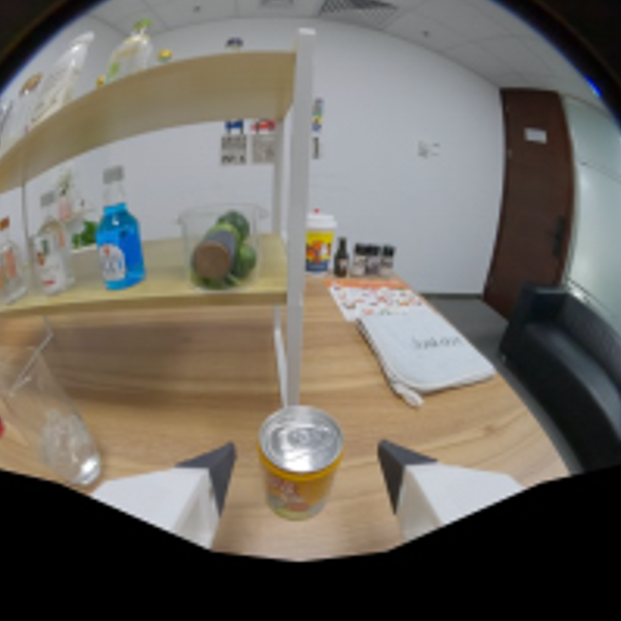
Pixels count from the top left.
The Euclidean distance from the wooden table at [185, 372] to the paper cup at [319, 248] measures 0.416 meters.
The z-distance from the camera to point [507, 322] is 2.168 meters.
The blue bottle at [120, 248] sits 0.166 meters from the camera.
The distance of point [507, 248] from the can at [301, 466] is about 2.909 meters.
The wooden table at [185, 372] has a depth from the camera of 0.332 meters.
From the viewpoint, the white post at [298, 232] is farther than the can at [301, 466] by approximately 0.030 meters.
